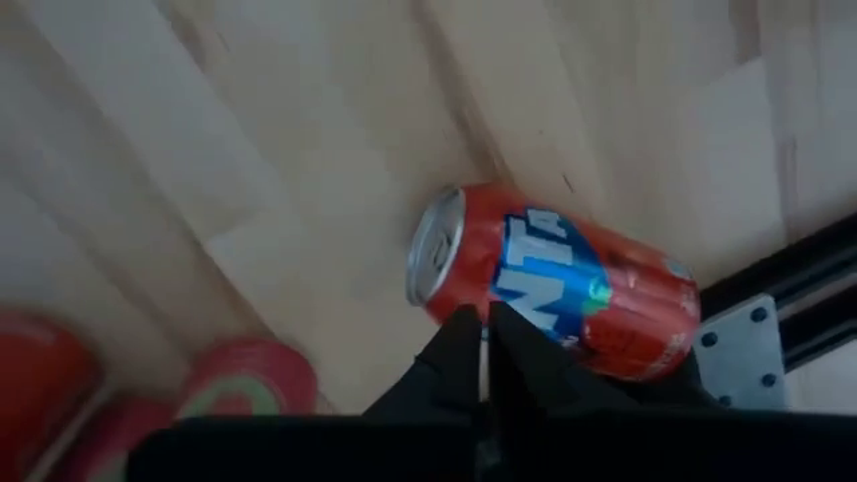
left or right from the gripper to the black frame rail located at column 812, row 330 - right
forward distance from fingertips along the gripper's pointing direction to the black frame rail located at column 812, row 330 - 0.125 meters
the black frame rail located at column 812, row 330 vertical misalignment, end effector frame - down 0.083 meters
